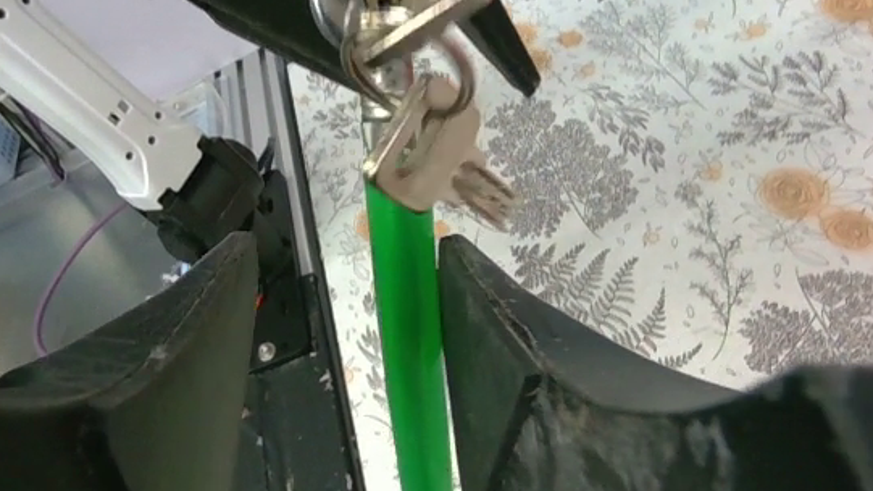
How far is the small key near <441, 172> from my fingertips (centimeters)? Use a full sentence. Answer: The small key near <441, 172> is located 3.8 centimetres from the end effector's fingertips.
